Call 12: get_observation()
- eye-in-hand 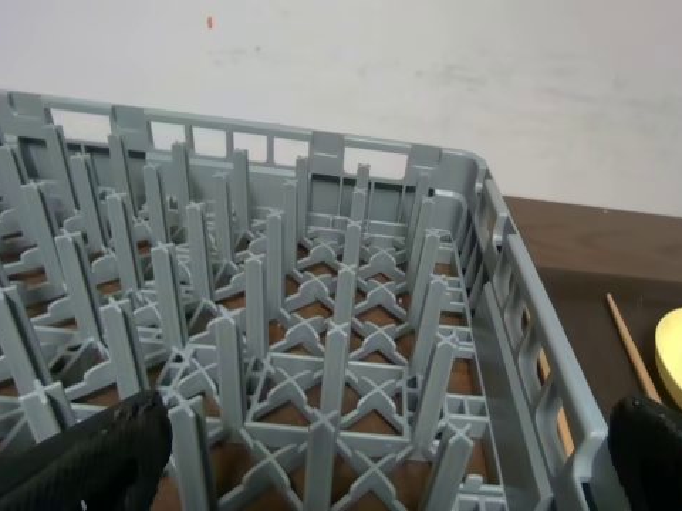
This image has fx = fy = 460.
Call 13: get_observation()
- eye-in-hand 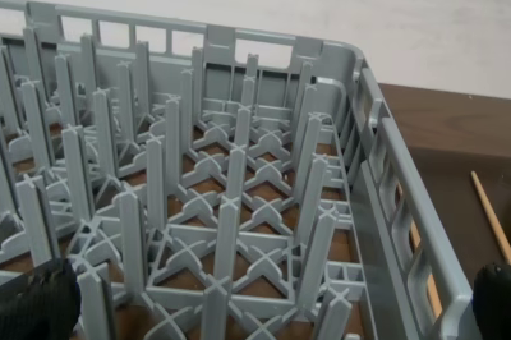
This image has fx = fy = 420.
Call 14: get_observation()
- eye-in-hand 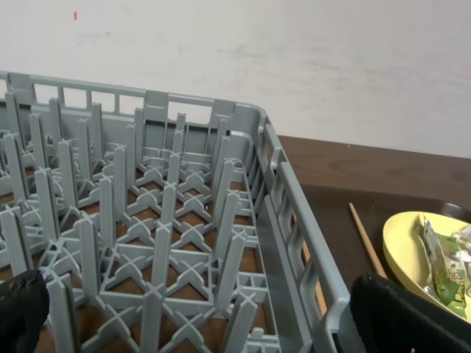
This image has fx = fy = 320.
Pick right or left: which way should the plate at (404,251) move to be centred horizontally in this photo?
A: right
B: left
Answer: B
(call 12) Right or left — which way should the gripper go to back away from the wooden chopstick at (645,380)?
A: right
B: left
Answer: B
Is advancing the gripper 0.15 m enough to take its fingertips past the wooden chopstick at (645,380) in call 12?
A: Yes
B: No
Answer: B
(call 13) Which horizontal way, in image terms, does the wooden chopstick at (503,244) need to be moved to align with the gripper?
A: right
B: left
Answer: B
